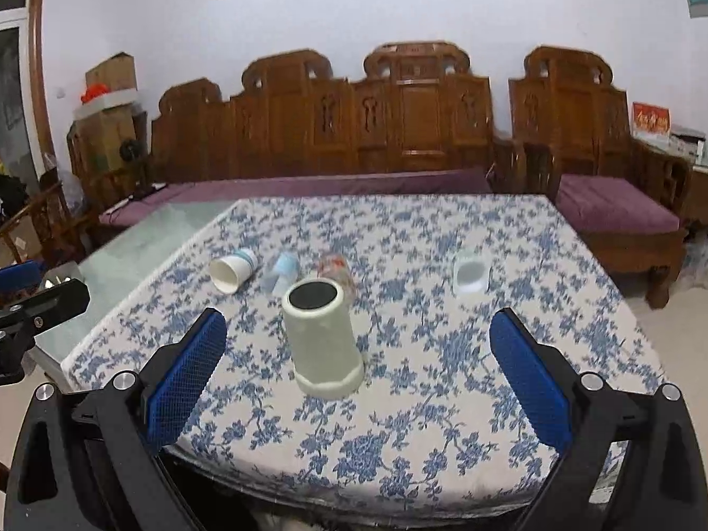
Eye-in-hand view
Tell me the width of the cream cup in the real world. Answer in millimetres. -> 72 mm.
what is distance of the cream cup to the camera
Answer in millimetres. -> 326 mm.
